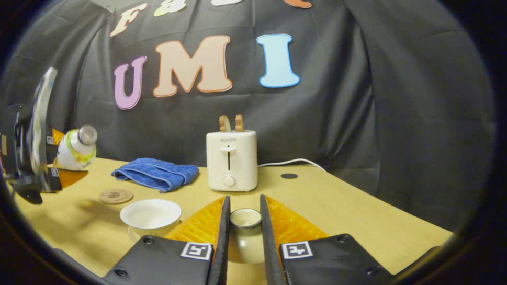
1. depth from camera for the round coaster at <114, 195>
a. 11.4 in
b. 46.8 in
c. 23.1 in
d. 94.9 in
a
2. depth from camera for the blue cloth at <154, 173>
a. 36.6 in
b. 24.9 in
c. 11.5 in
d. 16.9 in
d
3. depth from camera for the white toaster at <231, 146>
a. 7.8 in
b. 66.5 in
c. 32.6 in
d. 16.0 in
d
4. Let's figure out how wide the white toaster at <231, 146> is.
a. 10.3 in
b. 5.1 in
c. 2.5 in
b
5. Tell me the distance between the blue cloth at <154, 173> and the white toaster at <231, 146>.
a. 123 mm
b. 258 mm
b
